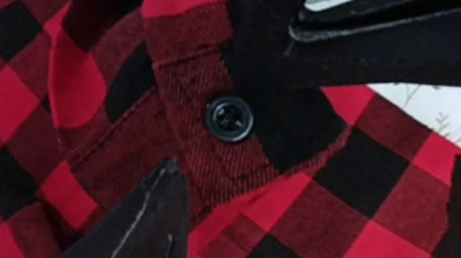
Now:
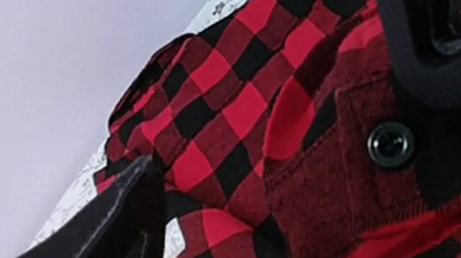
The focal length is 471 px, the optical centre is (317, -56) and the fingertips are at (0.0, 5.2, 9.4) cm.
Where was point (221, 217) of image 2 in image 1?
out of view
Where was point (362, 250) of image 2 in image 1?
[208, 219]
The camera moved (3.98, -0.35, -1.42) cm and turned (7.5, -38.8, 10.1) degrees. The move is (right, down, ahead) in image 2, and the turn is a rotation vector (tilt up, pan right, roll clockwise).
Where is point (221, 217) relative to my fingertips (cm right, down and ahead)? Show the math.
Match in image 1: out of view, so can't triangulate
Depth ≈ 29.9 cm
Right of the camera ≈ -7.0 cm
Down from the camera ≈ 19.9 cm
From the fingertips = (right, down, depth) − fingertips = (-7.0, 19.9, 29.9) − (0.0, 5.2, 9.4) = (-7.0, 14.7, 20.5) cm
Between the fingers? no
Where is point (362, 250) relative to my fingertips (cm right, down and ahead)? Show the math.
Match in image 1: (208, 219)
Lens distortion: significant, but it mostly cancels in the depth
Without the rotation = (208, 219) rotated by (-7.5, 38.8, -10.1) degrees = (622, 340)
Disparity in x = 622 − 362 = 260 px
Pixels from centre = 622 − 317 = 305 px
Depth = (focal length × move right − pixels from centre × move ahead) ÷ disparity = (471 × 3.98 − 305 × (-1.42)) ÷ 260 = (1874.58 − (-433.1)) ÷ 260 = 2307.68 ÷ 260 = 8.9 cm
Right of the camera ≈ 1.0 cm
Down from the camera ≈ 6.8 cm
From the fingertips = (right, down, depth) − fingertips = (1.0, 6.8, 8.9) − (0.0, 5.2, 9.4) = (1.0, 1.6, -0.5) cm
Between the fingers? maybe
